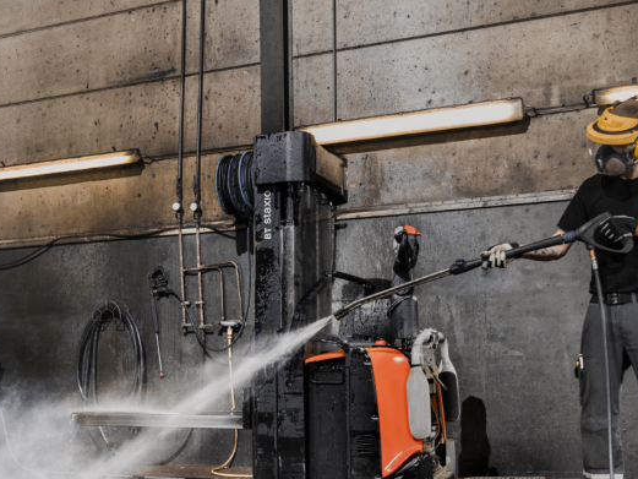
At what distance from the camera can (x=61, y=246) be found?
23.1 ft

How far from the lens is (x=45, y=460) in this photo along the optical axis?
6505 millimetres

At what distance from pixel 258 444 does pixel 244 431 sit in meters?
1.90

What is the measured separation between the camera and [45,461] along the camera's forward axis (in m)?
6.49

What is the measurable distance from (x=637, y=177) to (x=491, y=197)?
212cm

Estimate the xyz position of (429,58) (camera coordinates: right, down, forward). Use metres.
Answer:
(0.86, -1.42, 6.10)

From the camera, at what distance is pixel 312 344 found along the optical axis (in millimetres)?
4412

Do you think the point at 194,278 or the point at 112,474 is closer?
the point at 112,474

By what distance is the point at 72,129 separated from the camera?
7.17 metres

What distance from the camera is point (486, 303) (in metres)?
5.68

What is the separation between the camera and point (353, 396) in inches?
161

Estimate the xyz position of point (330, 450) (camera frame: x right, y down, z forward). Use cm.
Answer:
(6, 114, 416)

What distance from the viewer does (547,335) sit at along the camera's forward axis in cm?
551

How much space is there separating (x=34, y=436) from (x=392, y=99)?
4.25 meters

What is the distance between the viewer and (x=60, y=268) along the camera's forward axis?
7024 mm

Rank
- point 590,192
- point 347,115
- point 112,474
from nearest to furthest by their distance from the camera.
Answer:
point 590,192 → point 112,474 → point 347,115

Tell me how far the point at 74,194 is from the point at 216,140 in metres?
1.51

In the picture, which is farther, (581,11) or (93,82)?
(93,82)

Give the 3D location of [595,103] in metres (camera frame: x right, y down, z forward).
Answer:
(1.96, -0.96, 5.54)

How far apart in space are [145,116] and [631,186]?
14.9ft

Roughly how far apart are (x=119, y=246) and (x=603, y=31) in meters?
4.30

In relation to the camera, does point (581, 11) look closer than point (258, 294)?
No

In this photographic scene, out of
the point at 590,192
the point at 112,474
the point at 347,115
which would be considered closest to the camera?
the point at 590,192
